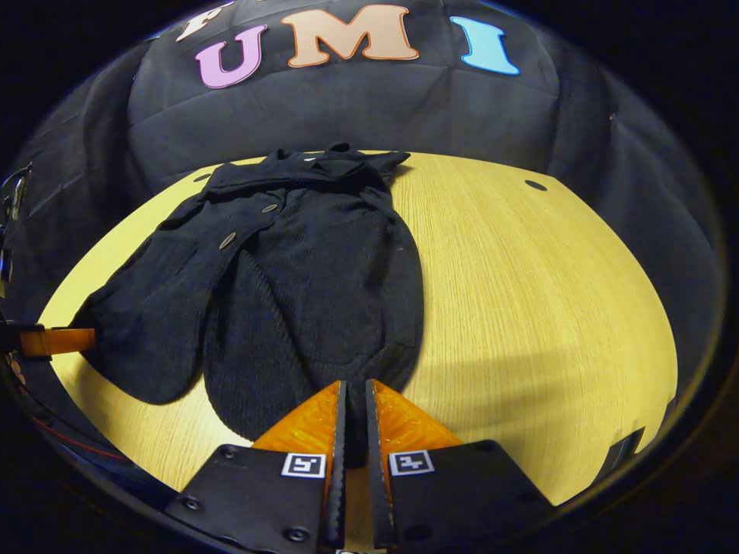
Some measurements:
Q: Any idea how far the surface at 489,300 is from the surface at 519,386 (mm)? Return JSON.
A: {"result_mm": 79}
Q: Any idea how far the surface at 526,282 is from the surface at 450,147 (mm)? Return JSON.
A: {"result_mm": 576}
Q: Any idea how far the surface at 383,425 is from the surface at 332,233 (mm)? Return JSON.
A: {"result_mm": 190}
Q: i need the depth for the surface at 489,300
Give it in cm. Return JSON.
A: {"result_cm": 18.2}
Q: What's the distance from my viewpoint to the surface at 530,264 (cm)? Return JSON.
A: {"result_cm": 21.8}
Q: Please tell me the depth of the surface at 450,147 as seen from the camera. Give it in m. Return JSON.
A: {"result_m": 0.592}
